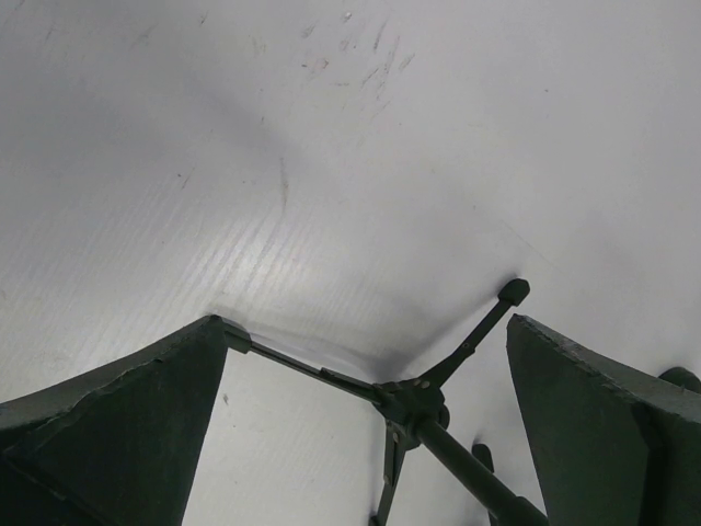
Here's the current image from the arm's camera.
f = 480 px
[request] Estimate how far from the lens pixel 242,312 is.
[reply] 9.8 in
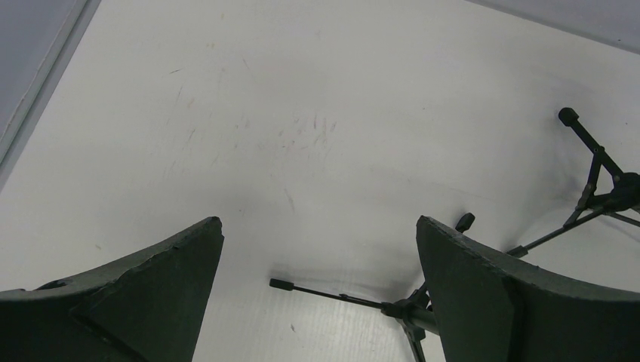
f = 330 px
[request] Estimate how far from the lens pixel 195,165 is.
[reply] 12.8 in
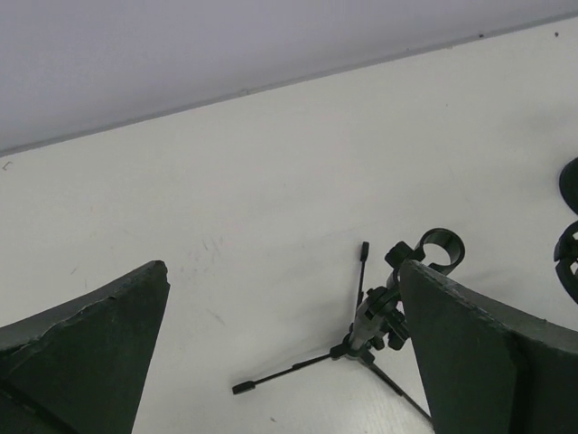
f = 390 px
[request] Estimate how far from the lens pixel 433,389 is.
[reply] 4.5 in
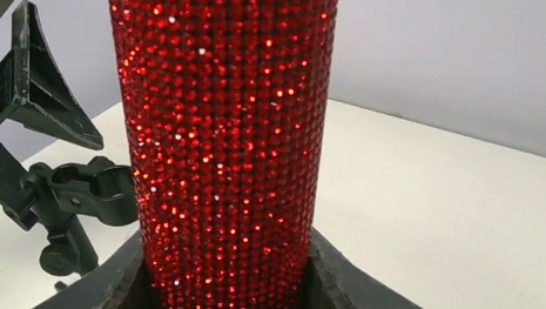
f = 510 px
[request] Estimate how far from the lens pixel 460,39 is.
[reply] 21.1 in
